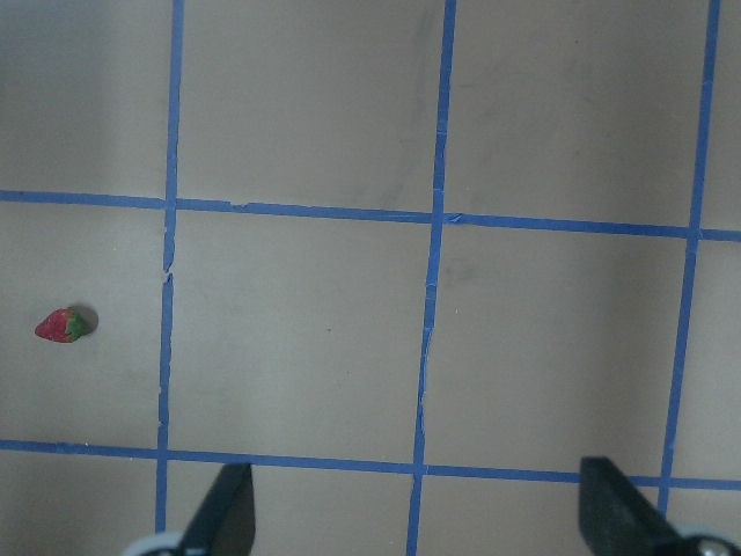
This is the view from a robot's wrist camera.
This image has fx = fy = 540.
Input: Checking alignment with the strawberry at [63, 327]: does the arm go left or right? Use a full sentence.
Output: Relative to my fingers, the strawberry at [63, 327] is on my left.
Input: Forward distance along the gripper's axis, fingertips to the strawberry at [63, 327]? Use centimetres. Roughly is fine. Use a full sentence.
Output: The remaining forward travel before the fingers are even with the strawberry at [63, 327] is 31 centimetres.
